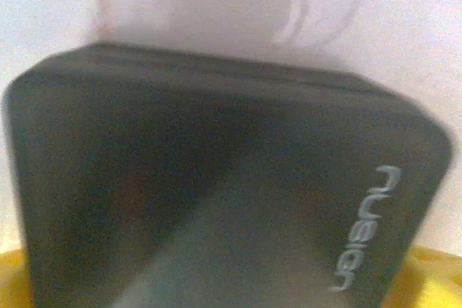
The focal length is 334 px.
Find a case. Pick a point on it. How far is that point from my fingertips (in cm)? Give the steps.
Where the fingertips would meet: pixel (215, 257), depth: about 9.4 cm
Case: pixel (217, 211), depth: about 6.2 cm
Ahead = object depth - fingertip depth = 6.2 - 9.4 = -3.2 cm
Right of the fingertips: about 0.0 cm
Down from the fingertips: about -2.0 cm
Total distance = sqrt(ahead^2 + right^2 + down^2) = sqrt((-3.2)^2 + 0.0^2 + (-2.0)^2) = 3.8 cm
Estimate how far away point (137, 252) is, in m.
0.07
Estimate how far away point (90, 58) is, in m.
0.06
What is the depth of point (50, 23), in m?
0.07
